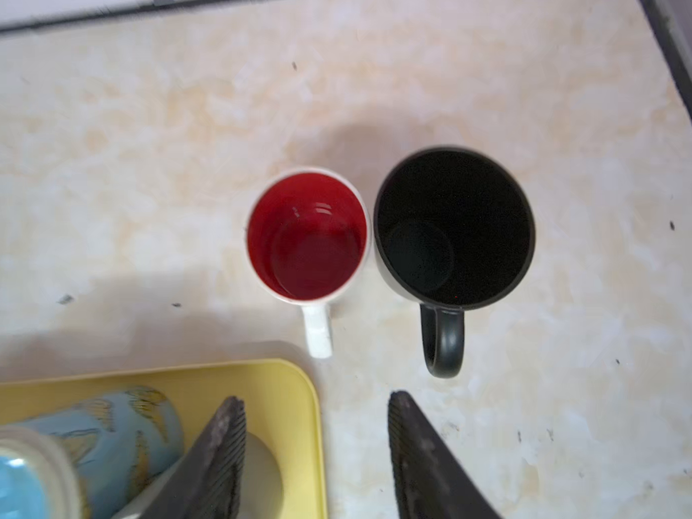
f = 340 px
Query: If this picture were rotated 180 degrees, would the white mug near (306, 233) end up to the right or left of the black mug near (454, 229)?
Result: right
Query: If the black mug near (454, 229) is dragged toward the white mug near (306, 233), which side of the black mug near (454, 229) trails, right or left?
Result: right
